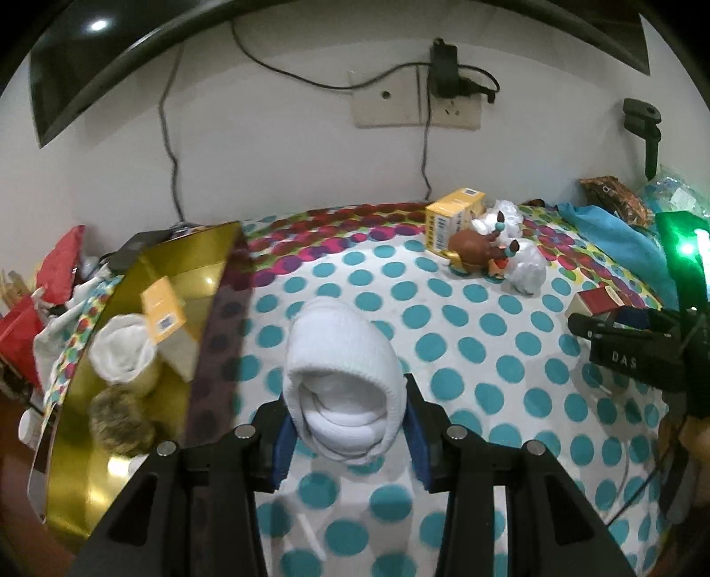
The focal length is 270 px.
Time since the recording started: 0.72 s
How far does the camera sit from the gold box @ 201,275? Approximately 284 millimetres
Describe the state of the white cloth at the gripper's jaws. The white cloth is rolled or folded into a bundle and held between the jaws.
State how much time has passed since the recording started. 0.72 s have passed since the recording started.
What is the distance between the yellow carton @ 164,311 and the point at 338,286, measured point to point? Approximately 154 millimetres
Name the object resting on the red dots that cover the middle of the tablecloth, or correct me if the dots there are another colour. The dots covering the middle of the tablecloth are teal, not red.
Camera distance of the point at 333,527? Approximately 114 millimetres
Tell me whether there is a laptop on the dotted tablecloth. No, there isn't.
Looking at this photo, is the point at 338,286 or the yellow carton @ 164,311 farther from where the picture was taken? The point at 338,286
